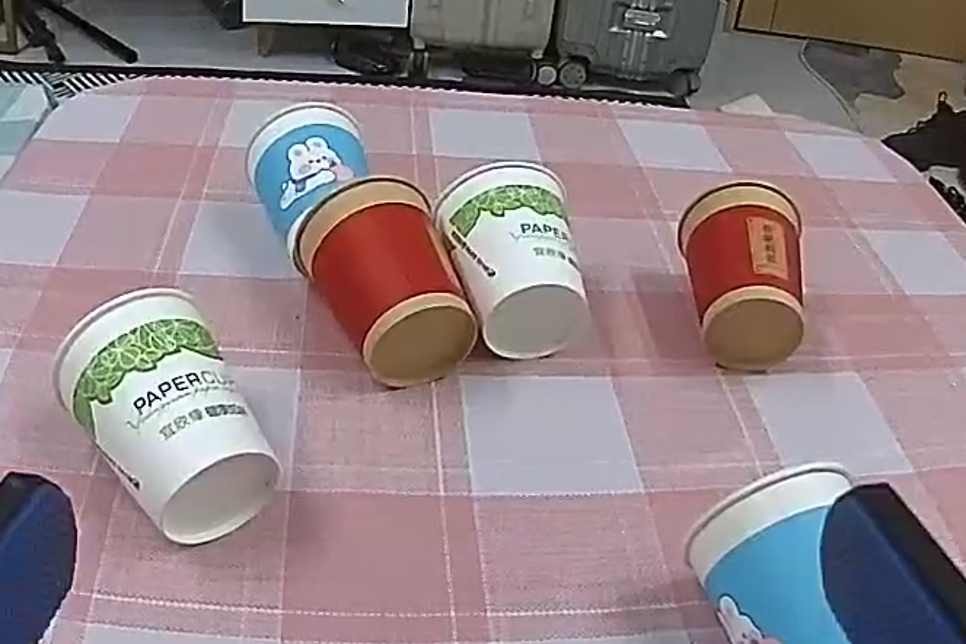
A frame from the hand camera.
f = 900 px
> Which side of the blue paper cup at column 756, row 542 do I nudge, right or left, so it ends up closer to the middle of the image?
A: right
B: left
A
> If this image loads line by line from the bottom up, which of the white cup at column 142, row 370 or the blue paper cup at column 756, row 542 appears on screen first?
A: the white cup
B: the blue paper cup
B
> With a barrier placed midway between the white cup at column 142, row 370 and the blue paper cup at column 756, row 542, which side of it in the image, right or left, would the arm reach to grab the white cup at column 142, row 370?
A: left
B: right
A
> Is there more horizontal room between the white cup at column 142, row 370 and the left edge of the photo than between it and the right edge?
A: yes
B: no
B
